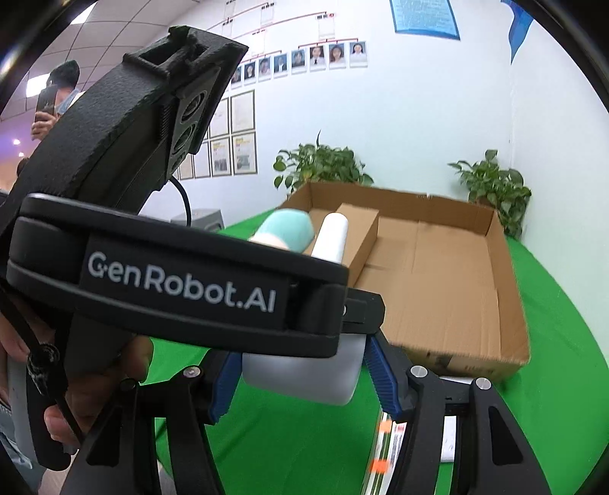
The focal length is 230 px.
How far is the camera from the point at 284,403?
9.29 inches

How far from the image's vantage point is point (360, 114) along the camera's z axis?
1.162 metres

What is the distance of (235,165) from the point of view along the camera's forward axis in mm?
1710

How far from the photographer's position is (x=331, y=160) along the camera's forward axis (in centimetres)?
114.6

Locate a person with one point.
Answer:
[61, 96]

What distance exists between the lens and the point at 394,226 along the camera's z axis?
49.9 cm

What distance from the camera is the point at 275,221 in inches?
15.02

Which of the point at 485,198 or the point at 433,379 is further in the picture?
the point at 485,198

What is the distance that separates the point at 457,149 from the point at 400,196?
0.951 m

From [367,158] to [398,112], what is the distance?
358 mm

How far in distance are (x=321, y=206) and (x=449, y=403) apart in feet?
1.856

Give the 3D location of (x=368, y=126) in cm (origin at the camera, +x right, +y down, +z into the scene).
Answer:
(38.3, -81.5, 117.7)

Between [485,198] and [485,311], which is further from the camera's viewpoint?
[485,198]

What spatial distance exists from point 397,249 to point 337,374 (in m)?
0.392

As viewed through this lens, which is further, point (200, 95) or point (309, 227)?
point (309, 227)

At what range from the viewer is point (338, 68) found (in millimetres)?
1075

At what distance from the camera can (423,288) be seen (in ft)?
1.185

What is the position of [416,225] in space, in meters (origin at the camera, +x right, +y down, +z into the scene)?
(0.259, -0.090, 0.491)
